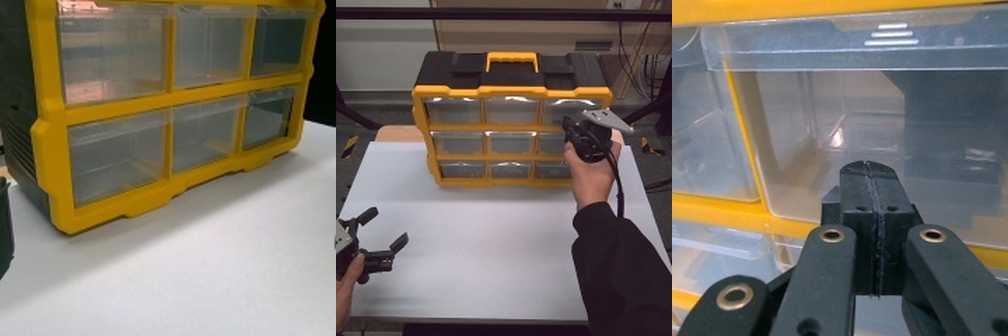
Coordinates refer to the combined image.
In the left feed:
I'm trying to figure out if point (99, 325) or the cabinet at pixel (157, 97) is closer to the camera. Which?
point (99, 325)
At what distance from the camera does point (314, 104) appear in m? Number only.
1.037
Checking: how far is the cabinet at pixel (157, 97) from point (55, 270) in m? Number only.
0.182
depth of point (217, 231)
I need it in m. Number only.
0.331
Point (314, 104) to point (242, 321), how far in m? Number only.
0.932
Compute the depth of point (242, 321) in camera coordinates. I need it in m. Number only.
0.235
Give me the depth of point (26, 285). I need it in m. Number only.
0.253
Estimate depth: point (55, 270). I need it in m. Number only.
0.270
